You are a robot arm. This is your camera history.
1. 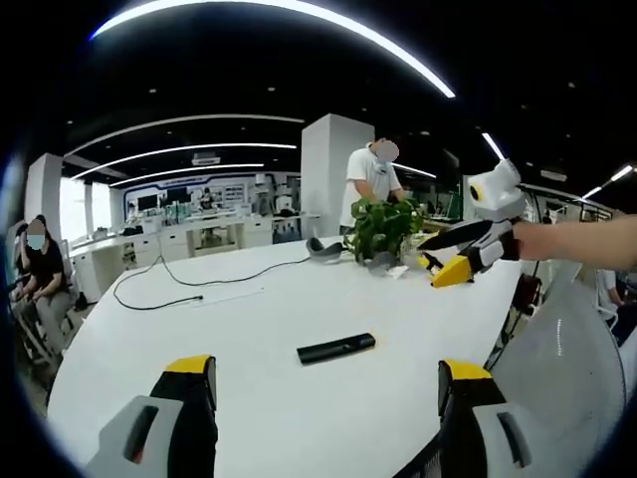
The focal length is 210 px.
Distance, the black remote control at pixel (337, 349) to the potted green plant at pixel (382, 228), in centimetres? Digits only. 56.5
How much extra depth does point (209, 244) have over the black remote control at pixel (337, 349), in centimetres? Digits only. 386.6
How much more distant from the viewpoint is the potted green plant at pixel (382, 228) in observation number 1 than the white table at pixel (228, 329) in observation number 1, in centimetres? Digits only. 38.8
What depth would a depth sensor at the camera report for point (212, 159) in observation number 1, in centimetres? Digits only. 480.2
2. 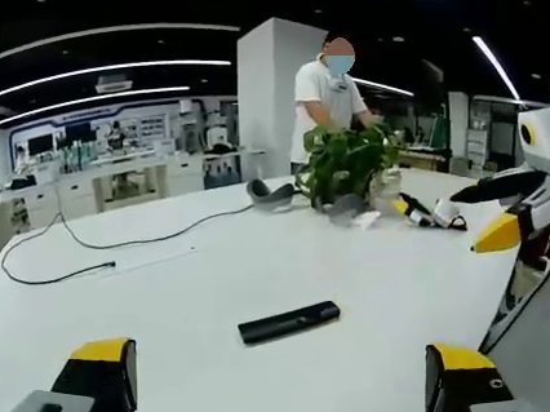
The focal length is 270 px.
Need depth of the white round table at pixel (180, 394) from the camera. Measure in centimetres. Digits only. 24.6
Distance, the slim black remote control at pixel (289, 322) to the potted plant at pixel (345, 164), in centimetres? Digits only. 56.3
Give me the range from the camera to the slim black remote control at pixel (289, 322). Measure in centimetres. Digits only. 36.0
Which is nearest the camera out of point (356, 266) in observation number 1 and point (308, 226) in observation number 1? point (356, 266) in observation number 1
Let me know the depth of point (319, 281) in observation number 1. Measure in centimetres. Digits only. 69.8
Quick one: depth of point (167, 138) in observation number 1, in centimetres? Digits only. 278.6
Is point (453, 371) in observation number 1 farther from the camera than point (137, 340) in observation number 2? no
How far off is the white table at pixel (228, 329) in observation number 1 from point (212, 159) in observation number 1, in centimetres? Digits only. 611.8
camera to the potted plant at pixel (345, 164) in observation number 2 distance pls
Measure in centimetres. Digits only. 80.3
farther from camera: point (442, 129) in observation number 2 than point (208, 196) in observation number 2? yes
